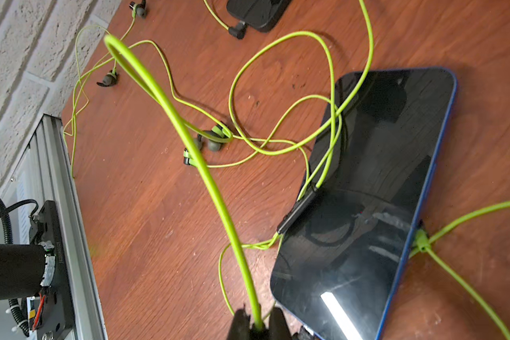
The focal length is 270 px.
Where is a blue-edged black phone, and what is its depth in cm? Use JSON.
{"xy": [365, 207], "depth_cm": 14.3}
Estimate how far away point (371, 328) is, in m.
0.128
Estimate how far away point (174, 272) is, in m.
0.234
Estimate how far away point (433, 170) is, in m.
0.126
